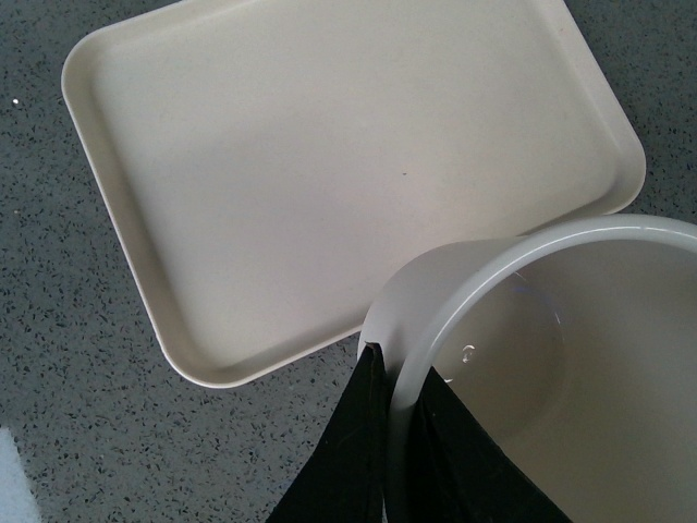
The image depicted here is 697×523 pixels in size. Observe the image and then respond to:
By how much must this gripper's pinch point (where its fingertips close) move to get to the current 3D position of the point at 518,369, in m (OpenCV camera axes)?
(0.057, 0.018, 0.064)

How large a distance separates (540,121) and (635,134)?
5.5cm

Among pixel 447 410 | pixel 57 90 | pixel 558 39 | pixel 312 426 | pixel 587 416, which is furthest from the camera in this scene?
pixel 558 39

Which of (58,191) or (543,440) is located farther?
(58,191)

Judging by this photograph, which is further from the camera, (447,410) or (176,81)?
(176,81)

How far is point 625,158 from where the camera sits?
10.52 inches

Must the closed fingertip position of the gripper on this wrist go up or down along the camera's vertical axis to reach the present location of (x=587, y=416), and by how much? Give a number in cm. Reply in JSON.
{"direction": "down", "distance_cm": 2.9}

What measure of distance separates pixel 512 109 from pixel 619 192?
8.3 cm

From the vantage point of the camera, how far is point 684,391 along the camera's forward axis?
0.393ft

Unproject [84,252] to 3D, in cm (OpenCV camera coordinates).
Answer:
(-14.7, -0.9, 24.0)

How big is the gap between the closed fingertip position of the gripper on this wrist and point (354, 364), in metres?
0.142

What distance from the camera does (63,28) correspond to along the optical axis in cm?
26.5

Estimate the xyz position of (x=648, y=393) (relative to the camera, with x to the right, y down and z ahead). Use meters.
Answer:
(0.090, 0.038, 0.129)

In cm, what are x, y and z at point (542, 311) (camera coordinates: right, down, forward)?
(7.4, 1.6, 16.5)

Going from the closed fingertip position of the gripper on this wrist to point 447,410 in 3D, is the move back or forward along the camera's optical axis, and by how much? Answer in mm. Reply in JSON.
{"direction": "back", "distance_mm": 26}

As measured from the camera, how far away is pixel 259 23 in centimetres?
27.5

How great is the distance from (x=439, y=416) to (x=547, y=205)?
0.227 m

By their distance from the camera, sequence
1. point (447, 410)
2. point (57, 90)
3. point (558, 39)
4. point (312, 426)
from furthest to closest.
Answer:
1. point (558, 39)
2. point (57, 90)
3. point (312, 426)
4. point (447, 410)

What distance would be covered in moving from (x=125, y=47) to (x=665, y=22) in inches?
13.99

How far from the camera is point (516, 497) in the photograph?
0.194 ft

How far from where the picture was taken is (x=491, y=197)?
0.861ft

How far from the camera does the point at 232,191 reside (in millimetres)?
254

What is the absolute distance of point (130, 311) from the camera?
237mm

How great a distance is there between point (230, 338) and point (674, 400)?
196 mm

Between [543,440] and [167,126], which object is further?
[167,126]

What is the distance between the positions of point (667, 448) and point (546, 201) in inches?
6.82

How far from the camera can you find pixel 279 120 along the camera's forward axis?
0.264m
